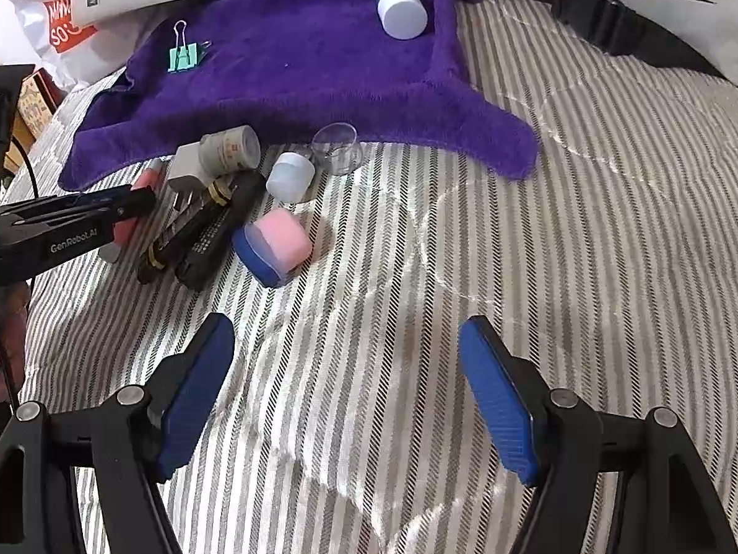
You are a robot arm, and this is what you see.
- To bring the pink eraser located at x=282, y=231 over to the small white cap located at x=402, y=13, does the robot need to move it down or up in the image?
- Up
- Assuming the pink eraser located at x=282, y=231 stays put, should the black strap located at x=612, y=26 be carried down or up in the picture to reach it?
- Down
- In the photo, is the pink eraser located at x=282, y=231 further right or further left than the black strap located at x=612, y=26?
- Left
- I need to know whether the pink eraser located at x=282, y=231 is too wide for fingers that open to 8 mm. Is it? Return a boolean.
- True
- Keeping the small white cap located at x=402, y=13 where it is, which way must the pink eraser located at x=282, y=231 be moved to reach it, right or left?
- Right
